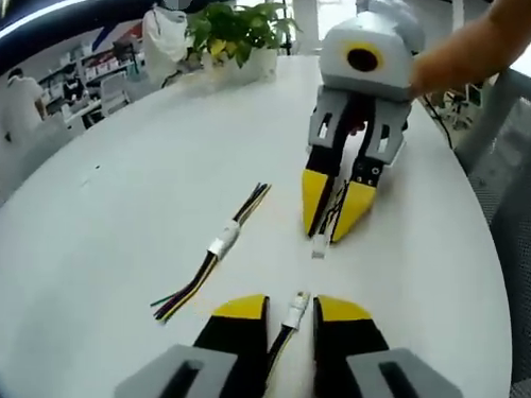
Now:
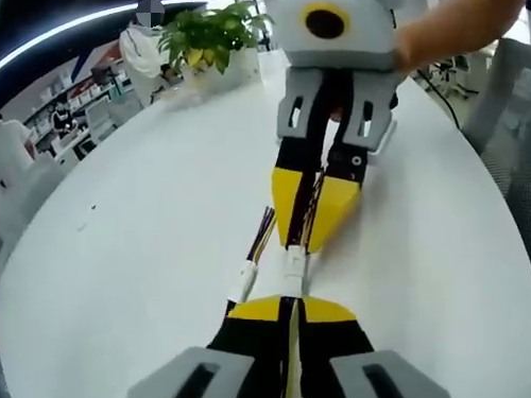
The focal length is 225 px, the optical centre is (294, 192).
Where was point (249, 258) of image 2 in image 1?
[235, 219]
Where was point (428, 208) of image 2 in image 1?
[408, 208]
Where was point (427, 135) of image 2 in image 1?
[420, 149]
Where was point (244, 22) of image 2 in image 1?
[270, 23]
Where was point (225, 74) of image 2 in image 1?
[243, 69]
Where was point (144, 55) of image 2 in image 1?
[167, 38]
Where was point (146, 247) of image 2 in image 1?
[143, 206]
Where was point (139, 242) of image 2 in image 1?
[137, 201]
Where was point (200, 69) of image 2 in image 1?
[220, 60]
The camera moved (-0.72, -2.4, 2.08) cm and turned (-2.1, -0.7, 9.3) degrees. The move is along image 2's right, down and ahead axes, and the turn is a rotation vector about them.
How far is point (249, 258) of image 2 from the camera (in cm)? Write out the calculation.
Same point in image 1: (235, 219)
Lens distortion: small
Corrected for the turn = (235, 219) rotated by (2.1, 0.7, -9.3) degrees = (243, 220)
Parallax in y = 220 − 258 = -38 px
Pixels from centre = 220 − 192 = 28 px
Depth = (focal length × move down − pixels from centre × move ahead) / parallax = (225 × (-2.4) − 28 × 2.08) / (-38) = (-540 − 58.24) / (-38) = -598.24 / (-38) = 15.7 cm
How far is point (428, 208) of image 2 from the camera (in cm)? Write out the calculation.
Same point in image 1: (408, 208)
Lens distortion: too large to triangulate
Depth ≈ 17.5 cm
